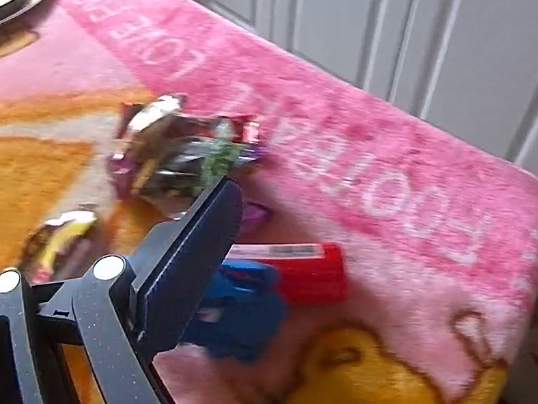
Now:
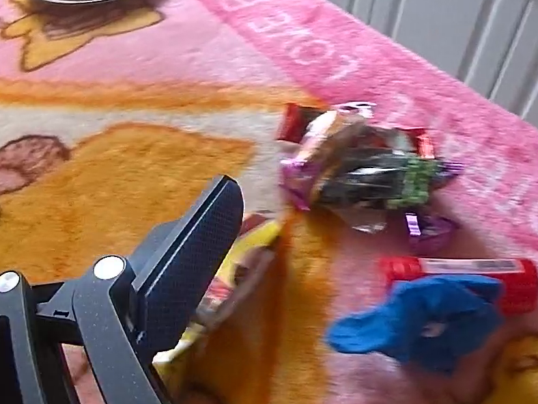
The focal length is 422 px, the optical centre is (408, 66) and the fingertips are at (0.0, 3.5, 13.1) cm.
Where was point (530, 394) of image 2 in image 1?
[347, 390]
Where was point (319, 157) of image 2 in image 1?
[132, 150]
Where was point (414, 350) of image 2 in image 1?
[196, 335]
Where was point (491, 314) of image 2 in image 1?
[267, 301]
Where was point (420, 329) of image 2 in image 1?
[197, 314]
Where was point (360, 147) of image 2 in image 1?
[182, 138]
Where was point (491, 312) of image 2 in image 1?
[265, 299]
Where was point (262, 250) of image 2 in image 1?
[79, 239]
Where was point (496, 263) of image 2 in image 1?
[293, 248]
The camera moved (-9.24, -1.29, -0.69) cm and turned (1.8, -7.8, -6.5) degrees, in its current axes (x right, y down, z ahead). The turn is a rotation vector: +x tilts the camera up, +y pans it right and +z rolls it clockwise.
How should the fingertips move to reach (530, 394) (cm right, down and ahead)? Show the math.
Same point in image 1: (347, 390)
Lens distortion: too large to triangulate
Depth by eye ≈ 16.7 cm
Right of the camera ≈ 6.5 cm
Down from the camera ≈ 17.5 cm
From the fingertips = (right, down, depth) − fingertips = (6.5, 17.5, 16.7) − (0.0, 3.5, 13.1) = (6.5, 14.0, 3.6) cm
Is that point where the fingertips would close? no
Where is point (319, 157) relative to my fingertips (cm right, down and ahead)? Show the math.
Same point in image 1: (132, 150)
Lens distortion: too large to triangulate
Depth by eye ≈ 24.5 cm
Right of the camera ≈ -5.3 cm
Down from the camera ≈ 5.5 cm
From the fingertips = (right, down, depth) − fingertips = (-5.3, 5.5, 24.5) − (0.0, 3.5, 13.1) = (-5.3, 2.0, 11.4) cm
Is that point where the fingertips would close? no
